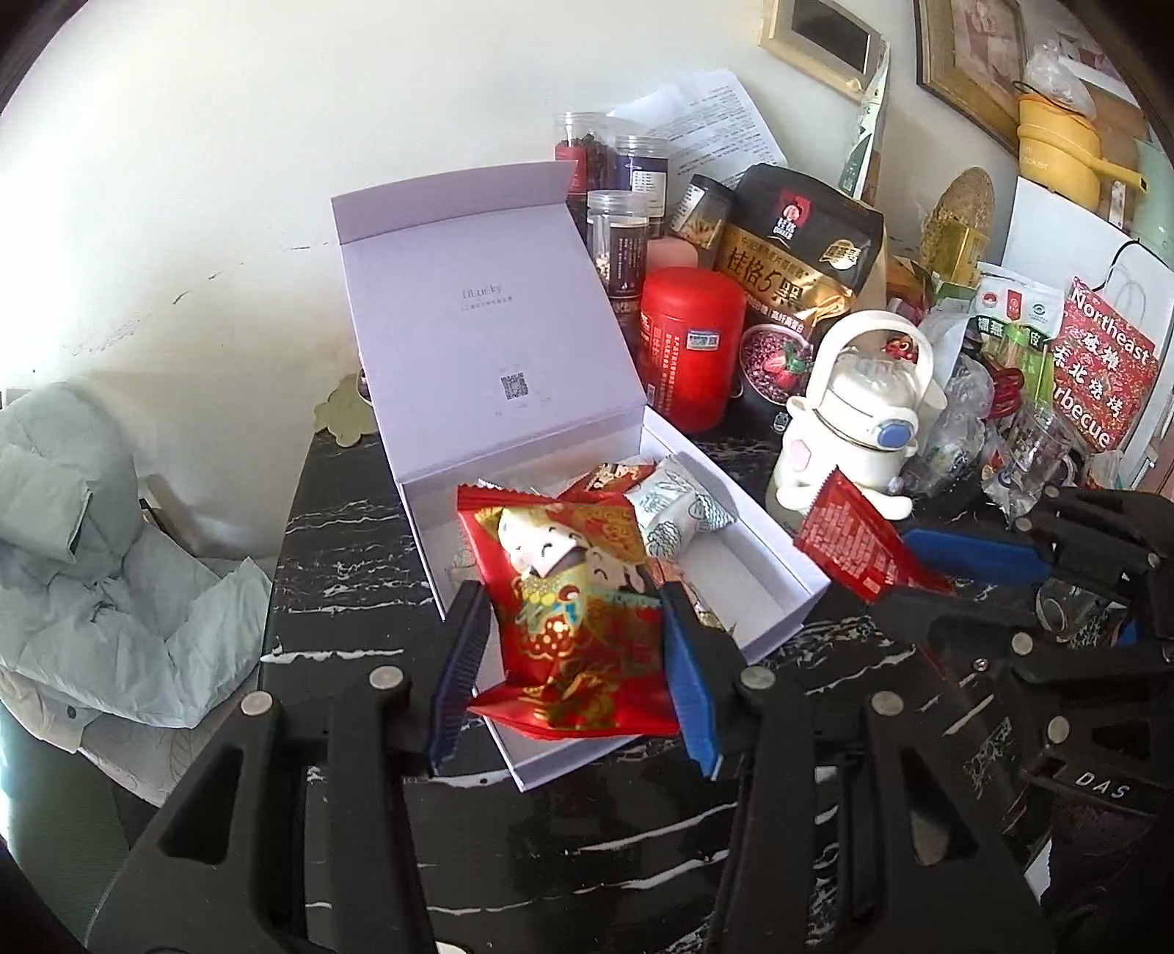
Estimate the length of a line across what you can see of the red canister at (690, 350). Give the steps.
Actual size ~ 9.3 cm
Opposite edges: (640, 341), (736, 359)
Size in the image = sqrt((736 - 640)**2 + (359 - 341)**2) = 98 px
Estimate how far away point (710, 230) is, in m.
0.444
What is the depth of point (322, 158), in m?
0.369
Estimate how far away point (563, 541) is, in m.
0.107
